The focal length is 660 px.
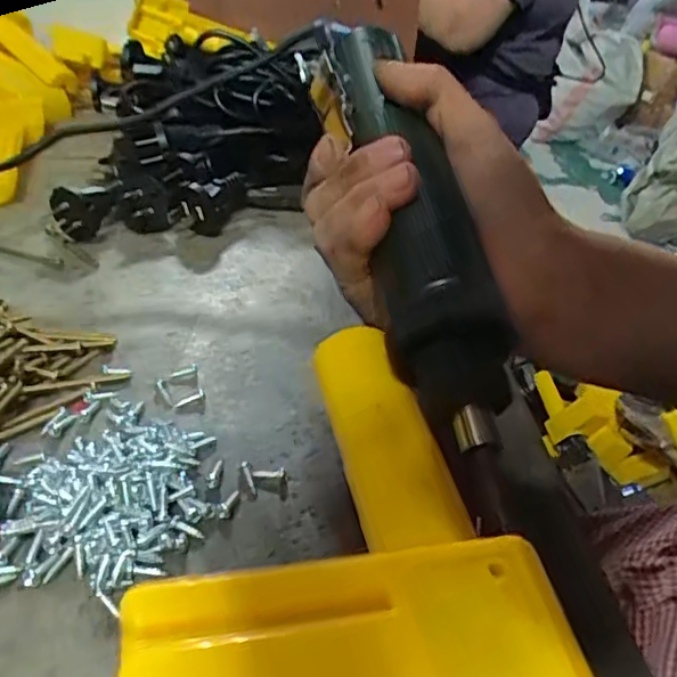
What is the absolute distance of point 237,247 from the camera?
0.412 metres

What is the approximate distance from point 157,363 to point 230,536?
0.105 m

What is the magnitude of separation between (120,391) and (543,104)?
1213 millimetres

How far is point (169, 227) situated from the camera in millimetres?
414

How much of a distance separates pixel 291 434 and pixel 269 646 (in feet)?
0.447

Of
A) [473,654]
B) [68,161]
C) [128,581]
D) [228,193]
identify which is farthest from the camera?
[68,161]

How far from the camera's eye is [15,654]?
0.649ft

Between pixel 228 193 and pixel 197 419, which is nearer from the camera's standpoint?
pixel 197 419

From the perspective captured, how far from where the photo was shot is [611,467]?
1.132 meters

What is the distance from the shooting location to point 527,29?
1143 mm

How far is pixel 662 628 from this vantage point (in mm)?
312

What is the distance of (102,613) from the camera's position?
209 millimetres

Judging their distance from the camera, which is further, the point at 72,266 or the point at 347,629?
the point at 72,266

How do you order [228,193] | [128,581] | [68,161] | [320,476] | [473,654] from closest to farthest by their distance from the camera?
[473,654] → [128,581] → [320,476] → [228,193] → [68,161]

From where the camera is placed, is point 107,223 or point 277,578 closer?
point 277,578

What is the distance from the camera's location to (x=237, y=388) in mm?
302

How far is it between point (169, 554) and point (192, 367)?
10.1cm

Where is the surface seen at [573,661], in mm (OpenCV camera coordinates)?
(55, 76, 156)

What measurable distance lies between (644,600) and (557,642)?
20.5 cm

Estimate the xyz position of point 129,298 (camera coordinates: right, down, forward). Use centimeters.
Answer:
(-11.3, -2.2, 35.7)

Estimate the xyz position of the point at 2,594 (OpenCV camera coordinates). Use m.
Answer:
(-0.108, 0.083, 0.213)

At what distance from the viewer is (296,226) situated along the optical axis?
441 mm

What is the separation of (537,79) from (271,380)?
3.676 feet
